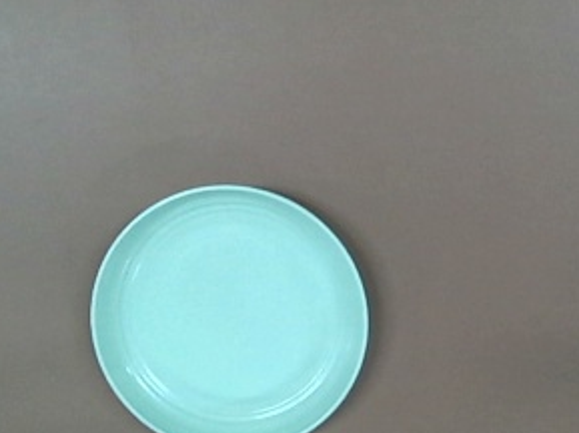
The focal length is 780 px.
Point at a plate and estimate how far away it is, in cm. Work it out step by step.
Pixel: (229, 293)
Edges: (91, 320), (367, 320)
Apparent span = 367 - 91 = 276 px
True span ≈ 20.0 cm
Distance from the camera = focal length × true span / apparent span = 780 × 20.0 / 276 = 56.5 cm
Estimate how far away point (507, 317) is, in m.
0.576
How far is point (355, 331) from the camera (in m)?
0.563
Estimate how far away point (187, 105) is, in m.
0.557
